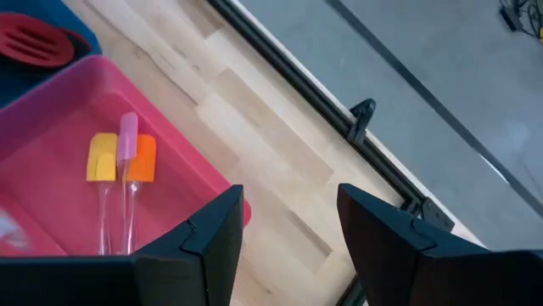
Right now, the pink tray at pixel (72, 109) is 0.35 m from the gripper tips.
